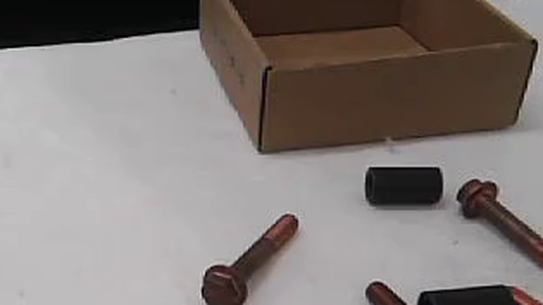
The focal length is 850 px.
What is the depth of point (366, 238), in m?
0.390
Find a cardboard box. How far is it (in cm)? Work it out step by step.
Pixel: (319, 76)
Endpoints: (212, 62), (534, 40)
Size in the image = sqrt((534 - 212)**2 + (62 - 40)**2) = 323 px
Physical size ~ 17.8 cm
Distance = focal length * physical size / size in the image = 850 * 17.8 / 323 = 46.8 cm
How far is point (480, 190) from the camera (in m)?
0.397
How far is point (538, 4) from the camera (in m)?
0.628
